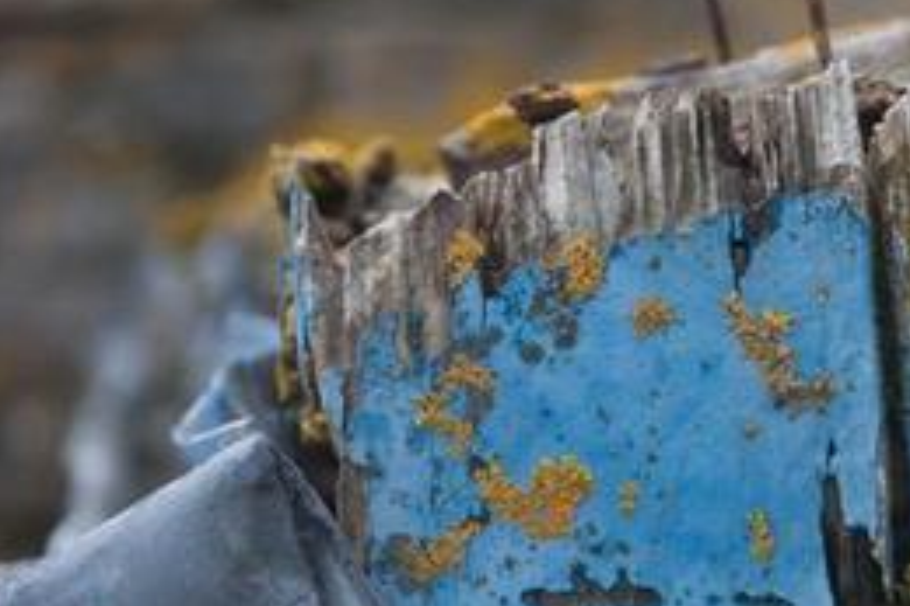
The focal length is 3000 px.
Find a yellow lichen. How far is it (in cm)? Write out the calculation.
Location: (775, 355)
Opposite edges: (729, 295), (817, 408)
Apparent span = √((817 − 729)² + (408 − 295)²) = 143 px
True span ≈ 2.2 cm
Distance from the camera = focal length × true span ÷ apparent span = 3000 × 2.2 ÷ 143 = 46.2 cm
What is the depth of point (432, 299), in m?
0.47
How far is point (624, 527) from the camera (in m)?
0.46
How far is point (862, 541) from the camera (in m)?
0.46
